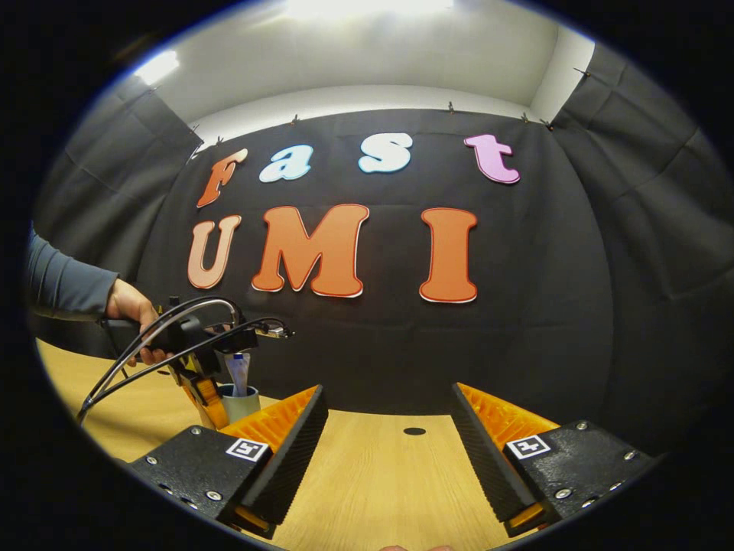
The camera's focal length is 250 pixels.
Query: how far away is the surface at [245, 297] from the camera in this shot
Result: 75.0 cm
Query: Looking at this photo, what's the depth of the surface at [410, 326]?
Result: 62.0 cm
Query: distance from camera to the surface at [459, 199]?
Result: 66.7 cm
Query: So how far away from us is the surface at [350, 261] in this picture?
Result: 69.1 cm
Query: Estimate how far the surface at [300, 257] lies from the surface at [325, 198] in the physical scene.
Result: 23.5 cm
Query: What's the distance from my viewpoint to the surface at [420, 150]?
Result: 73.9 cm
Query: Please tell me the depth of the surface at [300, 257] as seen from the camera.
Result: 73.0 cm
